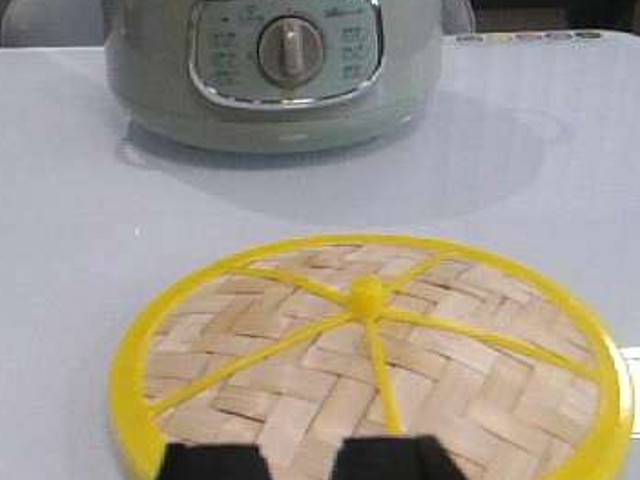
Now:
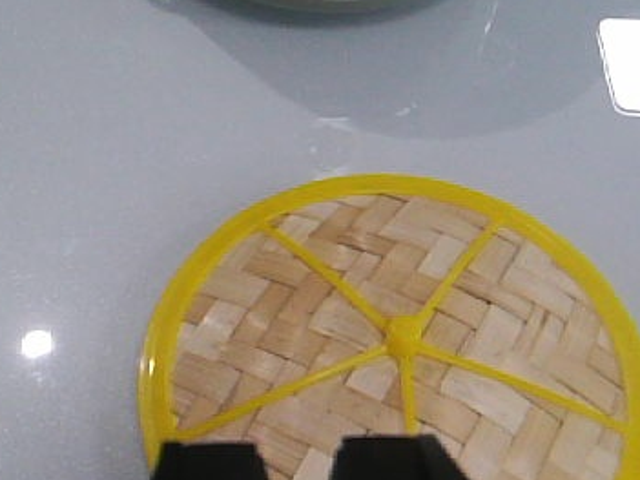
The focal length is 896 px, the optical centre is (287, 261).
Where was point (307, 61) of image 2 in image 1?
[268, 188]
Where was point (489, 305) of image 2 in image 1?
[447, 290]
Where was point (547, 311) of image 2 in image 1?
[505, 297]
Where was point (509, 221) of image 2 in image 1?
[461, 251]
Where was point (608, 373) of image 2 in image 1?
[573, 339]
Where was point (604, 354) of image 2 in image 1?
[567, 327]
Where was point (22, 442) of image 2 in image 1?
out of view
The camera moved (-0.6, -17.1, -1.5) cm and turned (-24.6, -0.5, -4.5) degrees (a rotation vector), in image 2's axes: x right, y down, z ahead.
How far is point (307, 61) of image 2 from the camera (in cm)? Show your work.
In image 1: (268, 188)
Lens distortion: small
With the camera's turn undone = (268, 188) rotated by (24.6, 0.5, 4.5) degrees = (297, -242)
Disparity in y = -242 - 61 = -303 px
Pixels from centre = -242 - 261 = -503 px
Depth = (focal length * move down - pixels from centre * move ahead) / disparity = (896 * (-17.1) - (-503) * (-1.5)) / (-303) = (-15321.6 - 754.5) / (-303) = -16076.1 / (-303) = 53.1 cm
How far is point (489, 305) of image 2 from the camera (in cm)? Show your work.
In image 1: (447, 290)
Lens distortion: small
With the camera's turn undone = (447, 290) rotated by (24.6, 0.5, 4.5) degrees = (482, -100)
Disparity in y = -100 - 305 = -405 px
Pixels from centre = -100 - 261 = -361 px
Depth = (focal length * move down - pixels from centre * move ahead) / disparity = (896 * (-17.1) - (-361) * (-1.5)) / (-405) = (-15321.6 - 541.5) / (-405) = -15863.1 / (-405) = 39.2 cm
